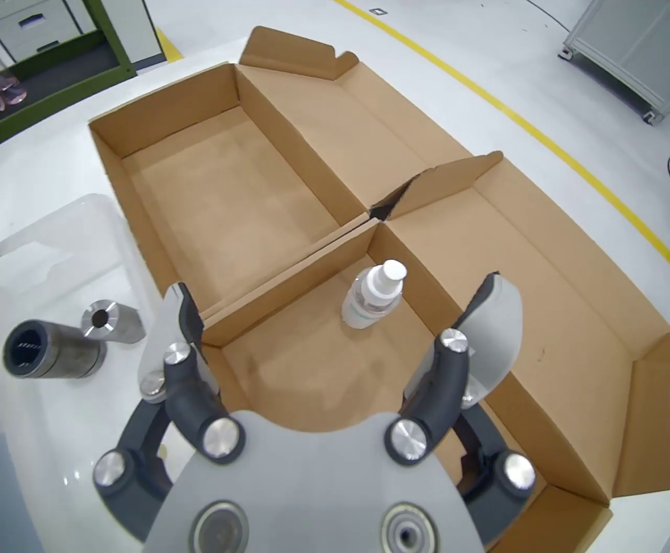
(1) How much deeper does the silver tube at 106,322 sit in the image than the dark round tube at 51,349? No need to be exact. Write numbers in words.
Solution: Thirty-four millimetres.
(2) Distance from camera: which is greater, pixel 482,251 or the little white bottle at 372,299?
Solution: Pixel 482,251.
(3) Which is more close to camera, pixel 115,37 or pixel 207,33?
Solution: Pixel 115,37.
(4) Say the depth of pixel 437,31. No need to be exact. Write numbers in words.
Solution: One thousand seven hundred sixty-three millimetres.
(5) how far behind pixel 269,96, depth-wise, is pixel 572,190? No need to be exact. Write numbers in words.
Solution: Eight hundred eighty-eight millimetres.
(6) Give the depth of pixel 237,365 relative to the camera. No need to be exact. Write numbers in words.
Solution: Two hundred sixty-four millimetres.
